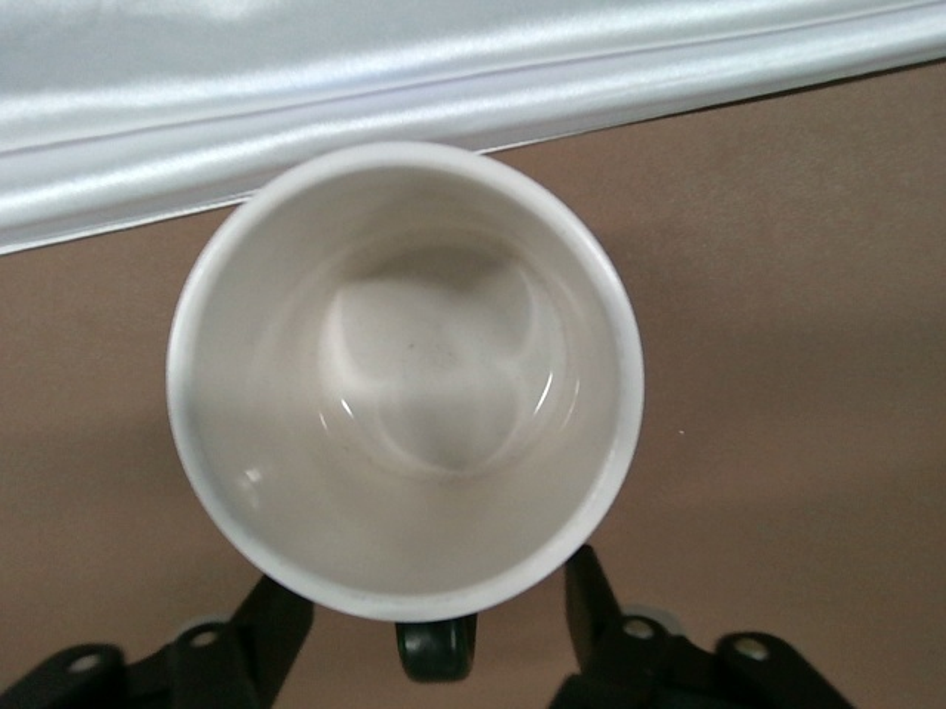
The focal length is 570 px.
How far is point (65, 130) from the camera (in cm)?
18.9
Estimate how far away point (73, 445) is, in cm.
20.8
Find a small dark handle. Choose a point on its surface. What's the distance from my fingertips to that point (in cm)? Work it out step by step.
Where the fingertips would meet: pixel (438, 565), depth ~ 16.4 cm
Small dark handle: pixel (439, 647), depth ~ 13.6 cm
Forward = object depth - fingertip depth = 13.6 - 16.4 = -2.8 cm
Right of the fingertips ~ 0.2 cm
Down from the fingertips ~ 1.0 cm
Total distance = sqrt(forward**2 + right**2 + down**2) = sqrt((-2.8)**2 + 0.2**2 + 1.0**2) = 3.0 cm
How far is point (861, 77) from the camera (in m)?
0.186
